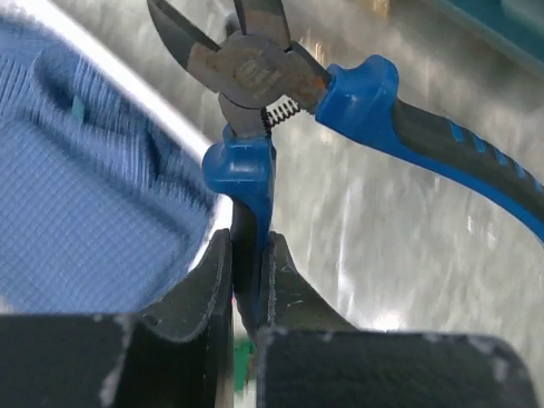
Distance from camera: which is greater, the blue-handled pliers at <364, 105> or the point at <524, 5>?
The point at <524, 5>
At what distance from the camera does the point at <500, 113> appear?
389 mm
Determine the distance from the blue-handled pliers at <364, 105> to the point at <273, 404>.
89 mm
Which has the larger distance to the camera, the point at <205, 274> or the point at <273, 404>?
The point at <205, 274>
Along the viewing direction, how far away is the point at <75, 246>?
362 mm
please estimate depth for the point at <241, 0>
101 mm
